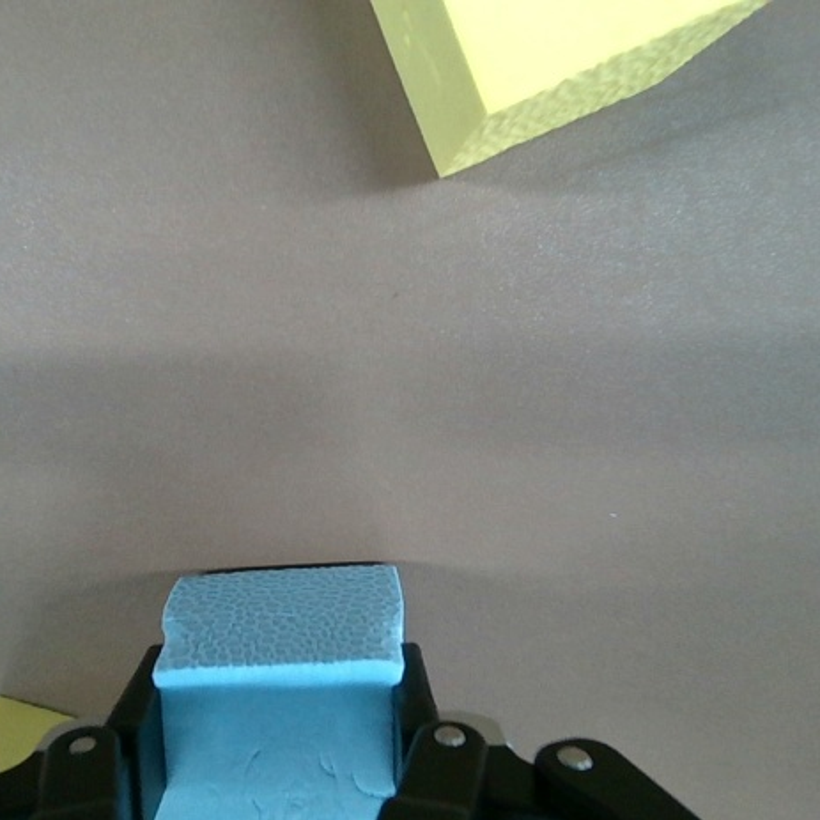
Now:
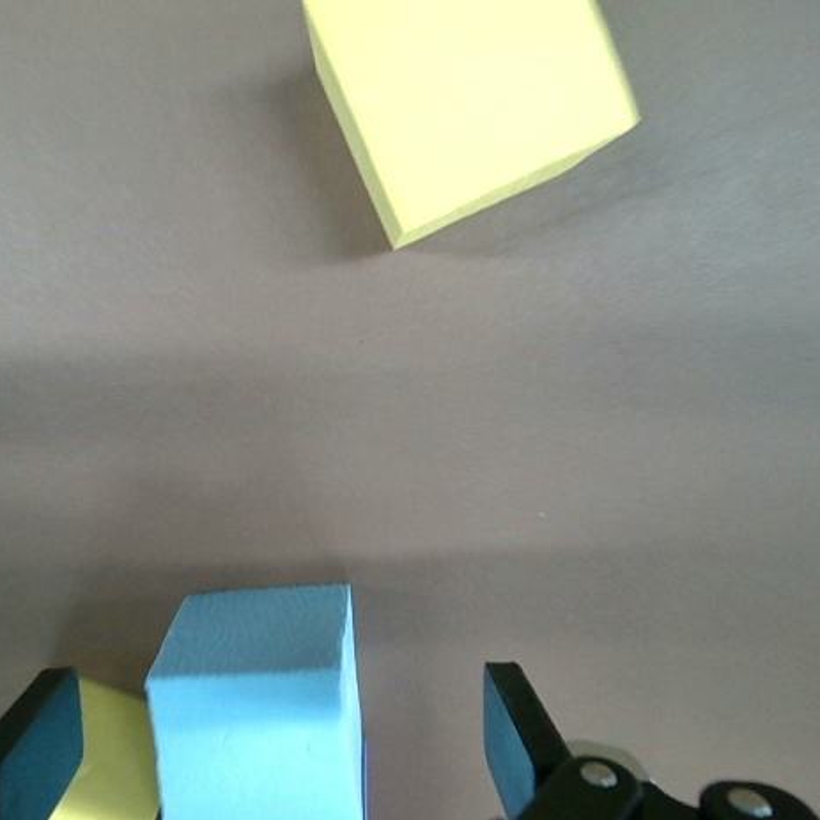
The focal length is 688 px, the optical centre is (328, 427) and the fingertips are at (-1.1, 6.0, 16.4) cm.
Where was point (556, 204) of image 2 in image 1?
[643, 127]
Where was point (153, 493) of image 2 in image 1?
[129, 483]
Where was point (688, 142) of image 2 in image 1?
[810, 50]
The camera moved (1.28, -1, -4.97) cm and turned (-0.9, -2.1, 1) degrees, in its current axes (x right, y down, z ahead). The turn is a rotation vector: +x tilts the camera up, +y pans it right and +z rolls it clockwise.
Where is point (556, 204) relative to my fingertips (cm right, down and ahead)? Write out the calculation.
In image 1: (643, 127)
Lens distortion: small
With the camera's turn undone = (643, 127) rotated by (0.9, 2.1, -1) degrees = (671, 103)
Parallax in x = 671 - 556 = 115 px
Pixels from centre = 671 - 328 = 343 px
Depth = (focal length × move right - pixels from centre × move ahead) / parallax = (688 × 1.28 - 343 × (-4.97)) / 115 = (880.64 - (-1704.71)) / 115 = 2585.35 / 115 = 22.5 cm
Right of the camera = (x - centre x) × depth / focal length = (556 - 328) × 22.5 / 688 = 7.5 cm
Down from the camera = (y - centre y) × depth / focal length = (204 - 427) × 22.5 / 688 = -7.3 cm
Offset = (right, down, depth) - fingertips = (7.5, -7.3, 22.5) - (-1.1, 6.0, 16.4) = (8.6, -13.3, 6.1) cm
Would the fingertips close on that exact spot? no
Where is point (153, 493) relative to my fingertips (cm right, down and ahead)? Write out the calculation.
In image 1: (129, 483)
Lens distortion: small
With the camera's turn undone = (129, 483) rotated by (0.9, 2.1, -1) degrees = (157, 475)
Parallax in y = 475 - 493 = -18 px
Pixels from centre = 475 - 427 = 48 px
Depth = (focal length × move down - pixels from centre × move ahead) / parallax = (688 × (-1) - 48 × (-4.97)) / (-18) = (-688 - (-238.56)) / (-18) = -449.44 / (-18) = 25.0 cm
Right of the camera = (x - centre x) × depth / focal length = (153 - 328) × 25.0 / 688 = -6.4 cm
Down from the camera = (y - centre y) × depth / focal length = (493 - 427) × 25.0 / 688 = 2.4 cm
Offset = (right, down, depth) - fingertips = (-6.4, 2.4, 25.0) - (-1.1, 6.0, 16.4) = (-5.3, -3.6, 8.6) cm
Would the fingertips close on that exact spot? no
